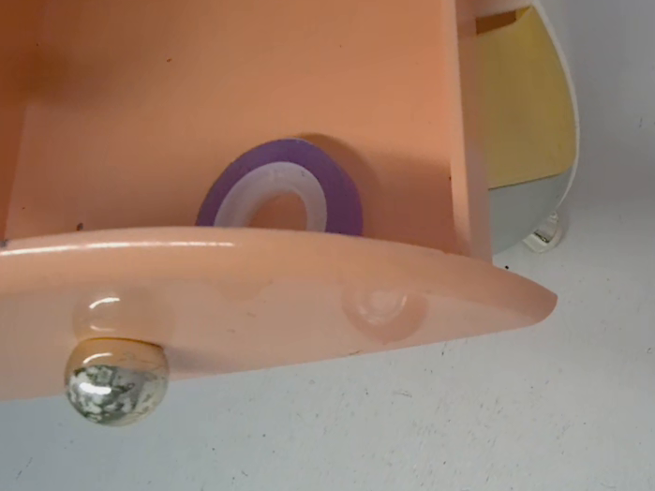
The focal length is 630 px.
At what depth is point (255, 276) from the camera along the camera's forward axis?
0.13 metres

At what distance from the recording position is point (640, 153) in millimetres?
340

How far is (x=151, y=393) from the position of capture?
0.17 m

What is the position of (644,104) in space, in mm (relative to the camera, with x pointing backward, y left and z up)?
(-351, -191, 79)

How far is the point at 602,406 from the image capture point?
0.971ft

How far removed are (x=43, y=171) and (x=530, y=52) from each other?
0.580 ft

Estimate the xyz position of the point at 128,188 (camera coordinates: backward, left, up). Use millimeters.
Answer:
(-234, 62, 16)

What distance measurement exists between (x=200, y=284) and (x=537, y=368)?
0.774 ft

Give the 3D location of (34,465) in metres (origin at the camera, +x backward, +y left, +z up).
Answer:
(-0.454, 0.182, -0.136)

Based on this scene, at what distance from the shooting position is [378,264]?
132 mm

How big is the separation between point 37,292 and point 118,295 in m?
0.01

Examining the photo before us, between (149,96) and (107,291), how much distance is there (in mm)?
119

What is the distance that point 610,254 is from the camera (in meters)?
0.33

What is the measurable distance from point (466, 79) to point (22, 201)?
0.17 m

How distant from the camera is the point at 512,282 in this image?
0.484 feet

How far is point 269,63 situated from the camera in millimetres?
224

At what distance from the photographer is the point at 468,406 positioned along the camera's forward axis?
12.95 inches
